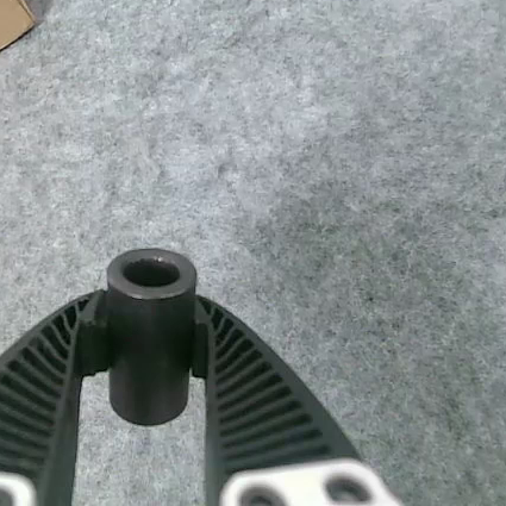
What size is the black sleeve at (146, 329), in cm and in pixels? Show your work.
Actual size ≈ 4.2 cm
Opposite edges: (142, 425), (151, 249)
Size in pixels = √((151 − 142)² + (425 − 249)²) = 176 px
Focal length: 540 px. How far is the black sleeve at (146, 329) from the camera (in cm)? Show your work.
Distance from the camera = focal length × actual size / size in pixels = 540 × 4.2 / 176 = 12.9 cm
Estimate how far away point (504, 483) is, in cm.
17.6
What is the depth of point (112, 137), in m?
0.26
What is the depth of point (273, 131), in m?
0.24
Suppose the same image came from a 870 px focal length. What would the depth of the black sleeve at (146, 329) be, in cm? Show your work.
Distance from the camera = focal length × actual size / size in pixels = 870 × 4.2 / 176 = 20.8 cm
